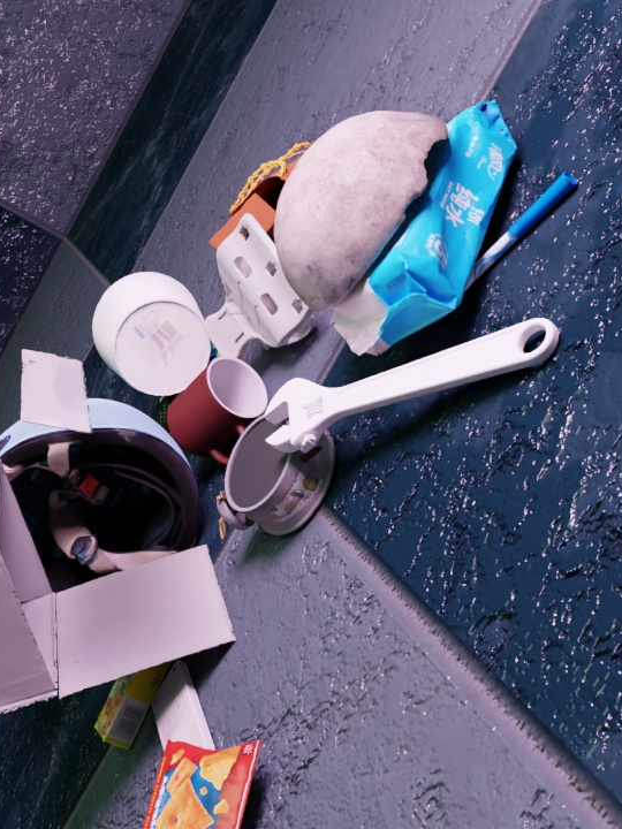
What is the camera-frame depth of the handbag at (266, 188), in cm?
116.0
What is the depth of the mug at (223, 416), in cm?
108.1
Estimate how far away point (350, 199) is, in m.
0.80
